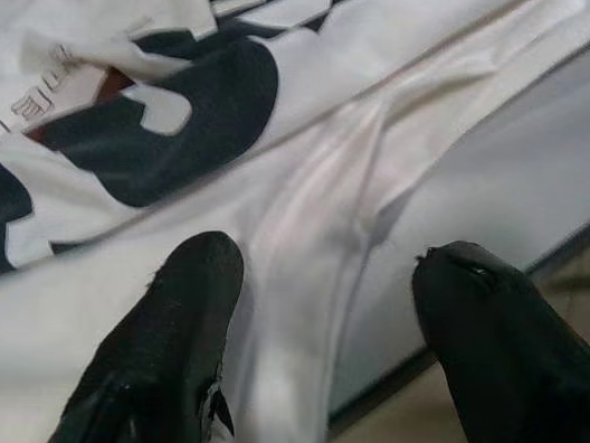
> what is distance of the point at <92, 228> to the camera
The point at <92, 228> sits about 133 millimeters away.
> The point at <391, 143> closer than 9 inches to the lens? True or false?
True.
